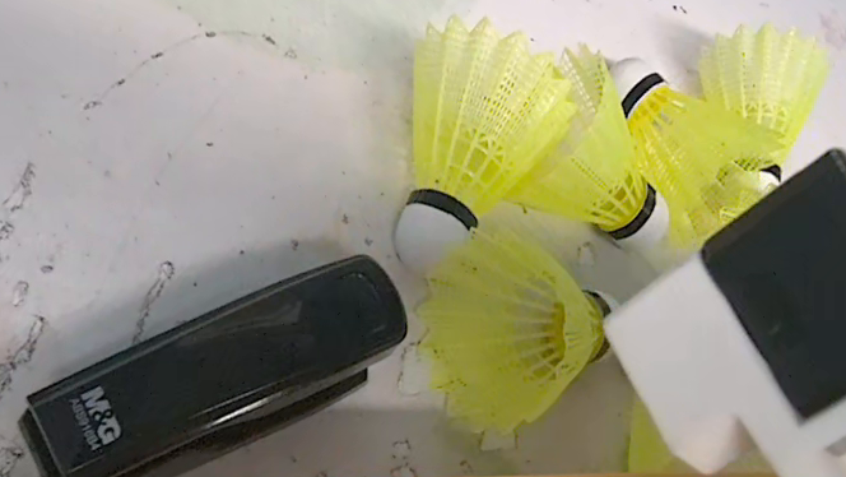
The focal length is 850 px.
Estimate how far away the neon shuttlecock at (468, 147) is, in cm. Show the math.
Physical size ≈ 4.7 cm
Edge pixels: (415, 141), (545, 156)
Size in pixels = sqrt((545 - 415)^2 + (156 - 141)^2) = 131 px
Depth = focal length * physical size / size in pixels = 850 * 4.7 / 131 = 30.5 cm
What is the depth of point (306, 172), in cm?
30.2
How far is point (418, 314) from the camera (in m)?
0.305
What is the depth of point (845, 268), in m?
0.124
